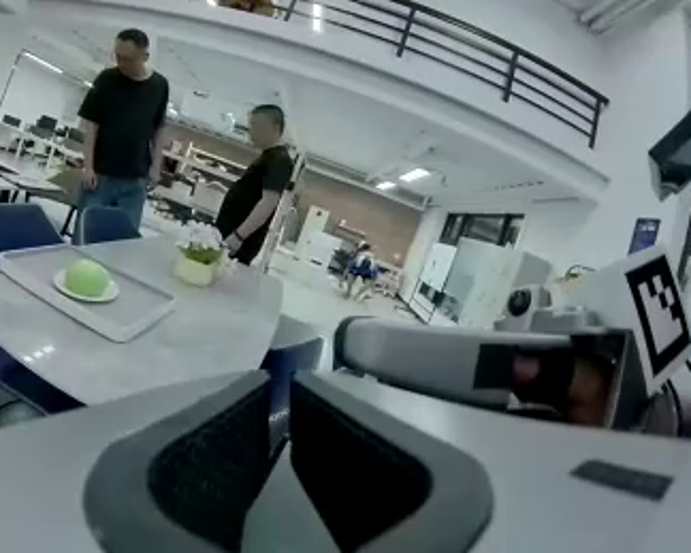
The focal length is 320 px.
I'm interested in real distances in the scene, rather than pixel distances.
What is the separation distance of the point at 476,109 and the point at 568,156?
1.23m

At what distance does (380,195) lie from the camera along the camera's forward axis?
20.859 feet

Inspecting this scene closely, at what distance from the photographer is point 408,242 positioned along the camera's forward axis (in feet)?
21.59

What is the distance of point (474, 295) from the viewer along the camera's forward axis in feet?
15.41

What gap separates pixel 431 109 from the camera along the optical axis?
9.718ft

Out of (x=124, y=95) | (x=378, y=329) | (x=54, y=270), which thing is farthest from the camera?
(x=124, y=95)

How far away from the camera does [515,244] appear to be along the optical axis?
16.100ft

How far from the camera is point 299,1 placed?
272.0 centimetres

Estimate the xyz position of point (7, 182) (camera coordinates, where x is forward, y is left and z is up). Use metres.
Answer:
(0.954, 1.571, 0.384)

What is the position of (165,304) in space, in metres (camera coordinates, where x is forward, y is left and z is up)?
(0.720, 0.440, -0.081)

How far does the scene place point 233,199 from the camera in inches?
71.42

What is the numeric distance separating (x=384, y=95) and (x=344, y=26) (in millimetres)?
871

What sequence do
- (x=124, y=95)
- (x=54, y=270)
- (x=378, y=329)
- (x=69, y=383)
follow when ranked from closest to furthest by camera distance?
(x=378, y=329) < (x=69, y=383) < (x=54, y=270) < (x=124, y=95)

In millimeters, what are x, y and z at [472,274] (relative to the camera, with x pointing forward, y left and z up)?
(5002, -1961, 1)

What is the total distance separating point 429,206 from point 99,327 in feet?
21.36

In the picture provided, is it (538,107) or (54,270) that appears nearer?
(54,270)

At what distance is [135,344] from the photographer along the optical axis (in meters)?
0.55

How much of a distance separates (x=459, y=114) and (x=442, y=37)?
98.8cm

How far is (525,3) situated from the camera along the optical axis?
10.000 feet

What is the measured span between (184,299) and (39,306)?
405mm

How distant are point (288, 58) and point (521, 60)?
2.72 m

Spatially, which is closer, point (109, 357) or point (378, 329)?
point (378, 329)

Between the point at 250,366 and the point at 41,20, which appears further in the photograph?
the point at 41,20
